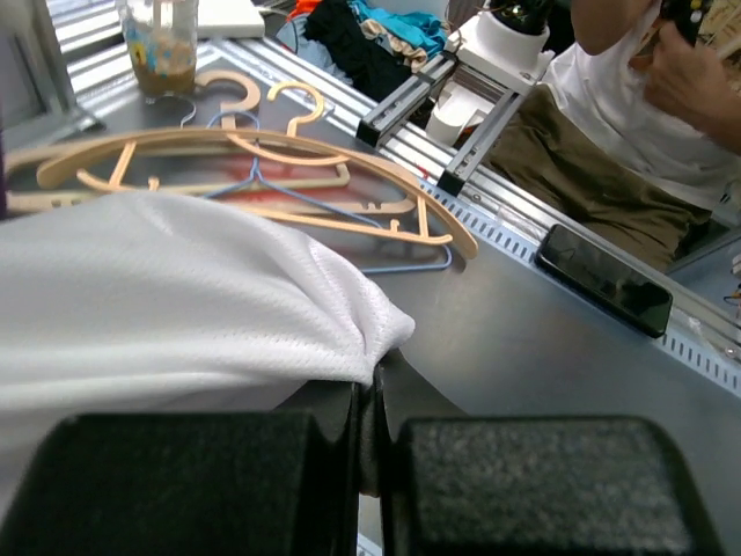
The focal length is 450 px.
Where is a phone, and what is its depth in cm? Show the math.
Pixel: (574, 261)
Endpoints: (543, 242), (668, 319)
Size in pixels = √((668 - 543)² + (319 - 242)²) = 147 px
Physical size ≈ 16.0 cm
Depth = focal length × physical size / size in pixels = 450 × 16.0 / 147 = 49.0 cm
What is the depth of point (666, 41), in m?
0.66
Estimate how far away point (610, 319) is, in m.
0.51
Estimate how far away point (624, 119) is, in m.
0.73
